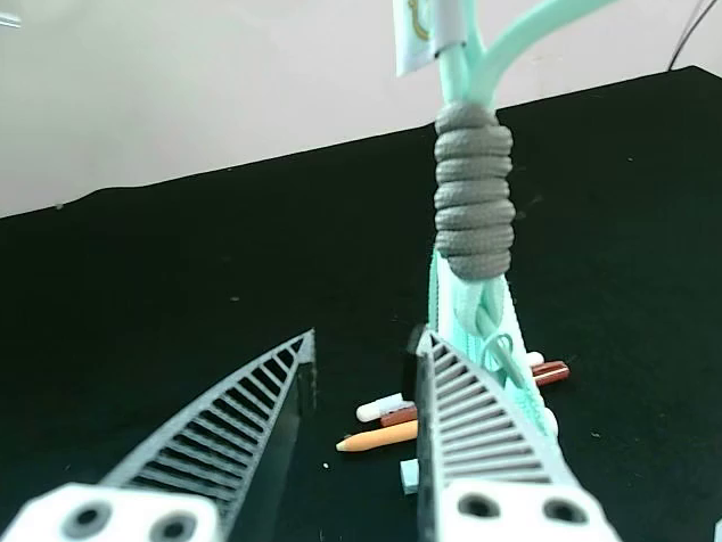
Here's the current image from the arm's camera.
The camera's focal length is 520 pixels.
### So how far is point (580, 115) from point (287, 196)?
A: 90.2 cm B: 33.2 cm C: 54.7 cm D: 20.2 cm
B

### dist point (164, 484) to point (142, 462)?
0.5 cm

### In this picture, how far from the camera is point (580, 115)?
A: 26.7 cm B: 123.2 cm C: 57.4 cm D: 264.4 cm
C

### I need to know: is point (292, 49) over 140 cm from the camera?
A: Yes B: No
B

### How far does the camera sit from point (658, 194)?
A: 50.0 cm B: 78.8 cm
A

### Length of the straight line joining point (658, 194) and point (15, 64)?
A: 31.4 cm B: 63.0 cm C: 126.5 cm D: 254.2 cm
B

